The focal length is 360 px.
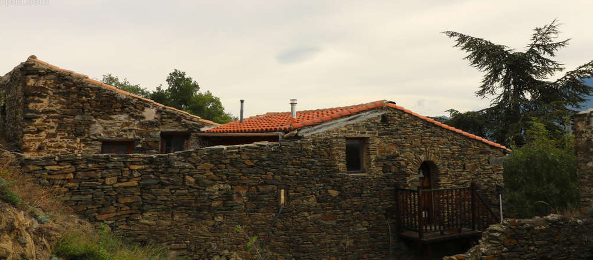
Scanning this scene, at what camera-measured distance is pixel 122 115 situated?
908cm

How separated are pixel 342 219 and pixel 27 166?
615 centimetres

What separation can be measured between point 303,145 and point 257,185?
1451 millimetres

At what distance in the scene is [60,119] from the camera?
330 inches

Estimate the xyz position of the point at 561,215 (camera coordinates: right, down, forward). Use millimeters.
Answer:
(4936, 1595, 6732)

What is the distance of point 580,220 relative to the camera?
21.6ft

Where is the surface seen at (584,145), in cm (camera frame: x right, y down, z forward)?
(539, 30, 678)

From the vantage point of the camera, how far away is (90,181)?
587cm

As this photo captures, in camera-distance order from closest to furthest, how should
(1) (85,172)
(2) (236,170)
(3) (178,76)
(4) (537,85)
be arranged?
(1) (85,172)
(2) (236,170)
(4) (537,85)
(3) (178,76)

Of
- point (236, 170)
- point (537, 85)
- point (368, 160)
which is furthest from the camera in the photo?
point (537, 85)

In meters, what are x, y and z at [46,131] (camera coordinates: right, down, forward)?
(-5.63, 0.04, 8.21)

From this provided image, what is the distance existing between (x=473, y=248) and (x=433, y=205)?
2.92m

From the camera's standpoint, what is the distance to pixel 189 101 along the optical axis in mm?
22751

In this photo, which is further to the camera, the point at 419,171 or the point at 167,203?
the point at 419,171

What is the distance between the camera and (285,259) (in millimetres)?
7643

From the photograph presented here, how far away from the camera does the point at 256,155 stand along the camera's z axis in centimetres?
745

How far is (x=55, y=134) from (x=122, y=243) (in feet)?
13.4

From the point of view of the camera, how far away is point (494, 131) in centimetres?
1964

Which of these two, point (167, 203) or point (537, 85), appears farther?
point (537, 85)

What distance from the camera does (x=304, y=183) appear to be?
317 inches

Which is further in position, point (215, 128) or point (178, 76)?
point (178, 76)

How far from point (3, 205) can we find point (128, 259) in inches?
60.4

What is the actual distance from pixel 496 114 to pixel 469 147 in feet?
38.3
